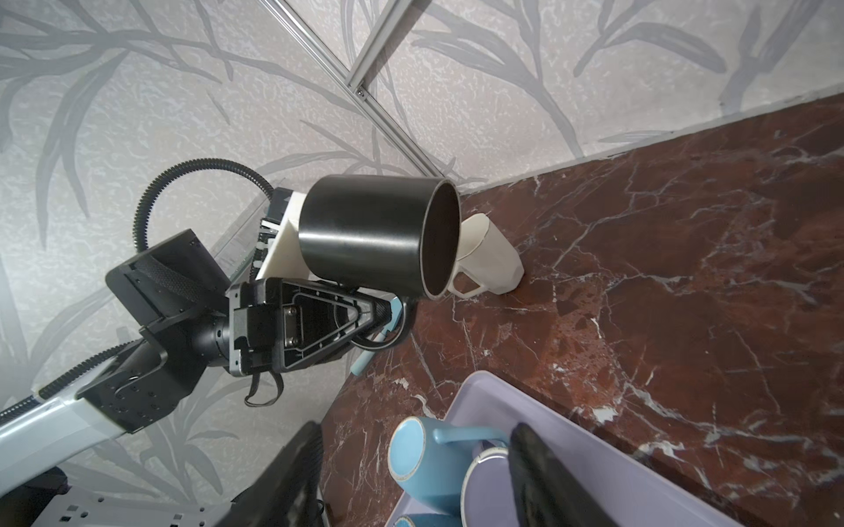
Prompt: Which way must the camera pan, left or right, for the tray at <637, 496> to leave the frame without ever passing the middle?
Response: left

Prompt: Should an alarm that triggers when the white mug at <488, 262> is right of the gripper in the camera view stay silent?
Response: no

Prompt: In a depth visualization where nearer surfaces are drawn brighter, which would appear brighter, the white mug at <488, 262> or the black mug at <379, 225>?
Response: the black mug

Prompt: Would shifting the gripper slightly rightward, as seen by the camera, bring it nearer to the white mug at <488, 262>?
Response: yes

